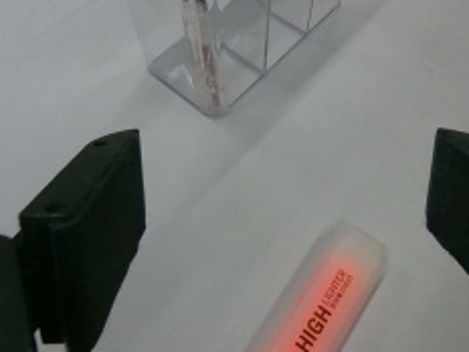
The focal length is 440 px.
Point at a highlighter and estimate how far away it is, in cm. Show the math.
Location: (302, 332)
Edge pixels: (286, 290), (351, 331)
Span in the image = √((351 - 286)² + (331 - 290)²) = 77 px
Actual span ≈ 3.2 cm
Depth = focal length × actual span / span in the image = 440 × 3.2 / 77 = 18.3 cm
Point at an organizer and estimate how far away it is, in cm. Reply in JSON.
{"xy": [225, 9], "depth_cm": 18.4}
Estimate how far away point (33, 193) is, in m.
0.22
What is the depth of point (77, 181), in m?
0.08
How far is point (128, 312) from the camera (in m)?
0.19
